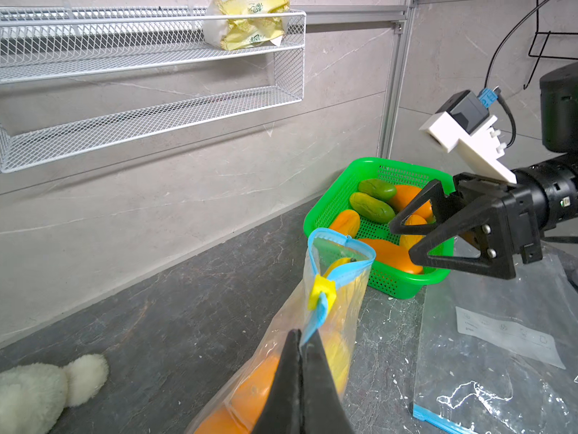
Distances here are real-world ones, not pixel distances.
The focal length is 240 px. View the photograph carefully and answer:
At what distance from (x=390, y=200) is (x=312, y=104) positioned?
306 millimetres

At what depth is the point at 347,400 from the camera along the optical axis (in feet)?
1.114

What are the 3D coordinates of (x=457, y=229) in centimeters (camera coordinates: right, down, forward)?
(14.7, 1.0, 20.4)

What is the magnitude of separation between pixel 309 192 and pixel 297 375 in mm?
692

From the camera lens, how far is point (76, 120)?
0.393 meters

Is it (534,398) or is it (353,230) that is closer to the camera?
(534,398)

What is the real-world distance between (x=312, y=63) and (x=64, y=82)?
46.2 centimetres

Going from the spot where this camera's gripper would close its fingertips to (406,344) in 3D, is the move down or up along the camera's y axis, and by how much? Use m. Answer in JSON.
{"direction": "down", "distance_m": 0.144}

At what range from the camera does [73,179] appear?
428mm

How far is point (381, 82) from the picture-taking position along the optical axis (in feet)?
2.358

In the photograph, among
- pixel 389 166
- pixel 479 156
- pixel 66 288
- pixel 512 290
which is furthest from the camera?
pixel 389 166

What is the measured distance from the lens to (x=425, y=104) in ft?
2.302

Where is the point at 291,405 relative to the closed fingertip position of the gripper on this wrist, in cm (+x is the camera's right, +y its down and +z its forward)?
(-0.5, -0.2, -3.4)

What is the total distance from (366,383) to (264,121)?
1.678ft

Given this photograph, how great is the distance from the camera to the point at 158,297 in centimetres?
49.6

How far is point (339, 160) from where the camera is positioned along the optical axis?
767 mm

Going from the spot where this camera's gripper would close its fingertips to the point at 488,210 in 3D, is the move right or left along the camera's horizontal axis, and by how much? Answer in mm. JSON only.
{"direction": "right", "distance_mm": 157}

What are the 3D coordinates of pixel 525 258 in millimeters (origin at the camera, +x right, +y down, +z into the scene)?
(206, 33, 200)

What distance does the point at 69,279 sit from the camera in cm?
49.4

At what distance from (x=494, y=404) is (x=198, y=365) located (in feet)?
1.386

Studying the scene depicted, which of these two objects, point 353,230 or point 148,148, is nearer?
point 148,148

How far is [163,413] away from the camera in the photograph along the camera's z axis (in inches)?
13.84

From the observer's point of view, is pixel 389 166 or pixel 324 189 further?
pixel 324 189

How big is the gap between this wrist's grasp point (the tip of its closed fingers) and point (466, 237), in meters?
0.211

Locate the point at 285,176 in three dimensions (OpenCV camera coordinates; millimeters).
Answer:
(-6, -106, 671)

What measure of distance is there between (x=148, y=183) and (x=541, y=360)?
2.361 feet

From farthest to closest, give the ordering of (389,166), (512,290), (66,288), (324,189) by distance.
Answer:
(324,189), (389,166), (66,288), (512,290)
